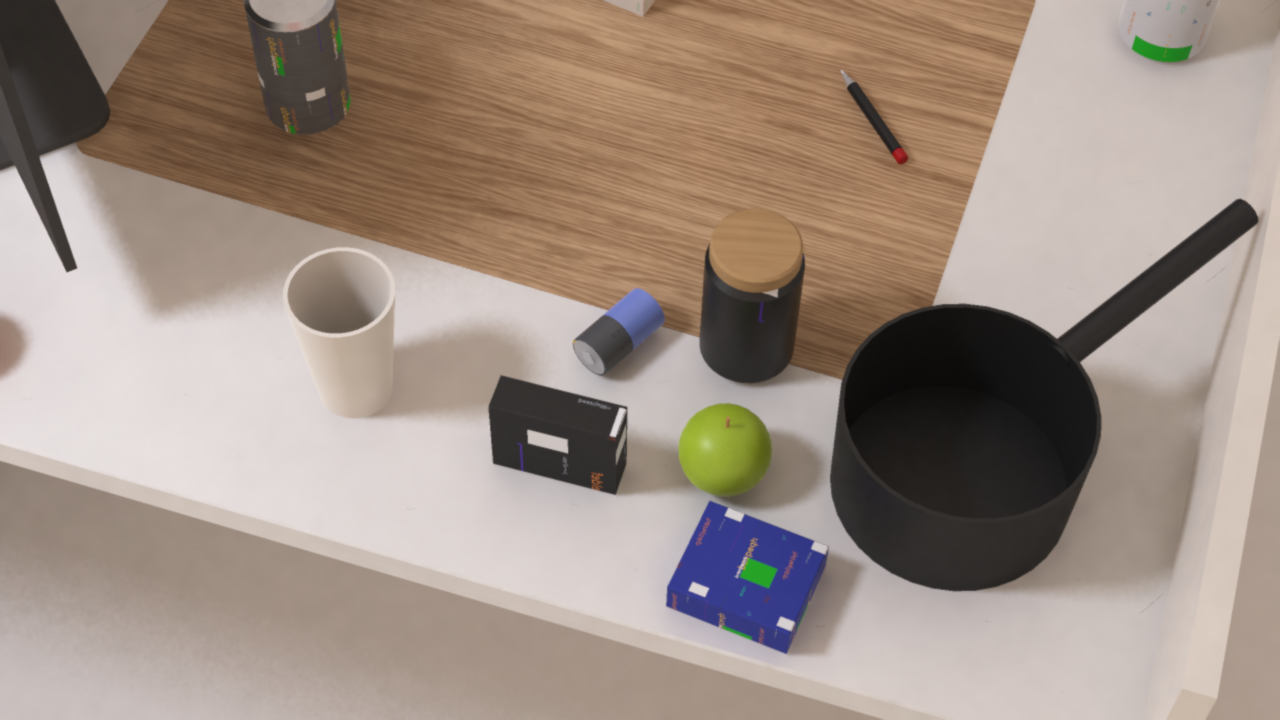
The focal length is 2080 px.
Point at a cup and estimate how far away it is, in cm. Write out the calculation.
Pixel: (339, 307)
Opposite edges: (295, 332), (393, 332)
Size in the image = 393 - 295 = 98 px
True size ≈ 6.5 cm
Distance = focal length × true size / size in the image = 2080 × 6.5 / 98 = 138.0 cm
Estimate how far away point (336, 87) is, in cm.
156.6
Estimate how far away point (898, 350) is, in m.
1.42
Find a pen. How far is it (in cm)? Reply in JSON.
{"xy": [875, 120], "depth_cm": 159.9}
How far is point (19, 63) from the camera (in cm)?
161.8
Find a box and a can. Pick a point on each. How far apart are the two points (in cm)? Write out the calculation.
Box: at (558, 434), depth ≈ 137.2 cm
Can: at (300, 63), depth ≈ 152.3 cm
Gap across the image ≈ 33.1 cm
Depth gap = 152.3 - 137.2 = 15.1 cm
Straight-line distance = √(gap across the image² + depth gap²) = √(33.1² + 15.1²) = 36.4 cm
